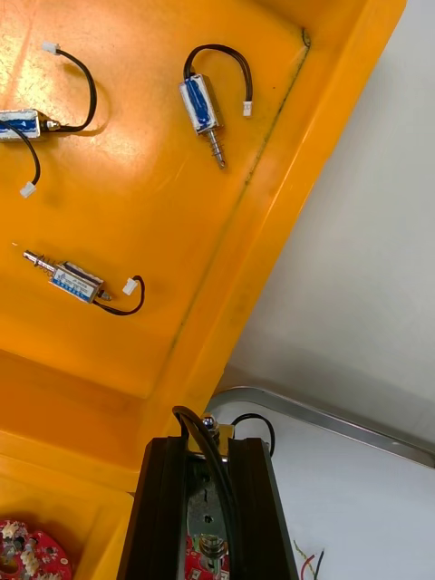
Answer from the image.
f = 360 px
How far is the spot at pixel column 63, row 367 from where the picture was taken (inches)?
Its depth is about 10.1 in.

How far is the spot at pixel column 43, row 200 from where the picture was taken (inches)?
Its depth is about 8.9 in.

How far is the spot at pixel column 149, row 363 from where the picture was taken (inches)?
Its depth is about 10.3 in.

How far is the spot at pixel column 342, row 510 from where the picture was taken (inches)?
Its depth is about 12.0 in.

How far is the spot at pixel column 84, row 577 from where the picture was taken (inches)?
Its depth is about 9.8 in.

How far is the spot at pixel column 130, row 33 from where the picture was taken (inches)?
Its depth is about 8.2 in.

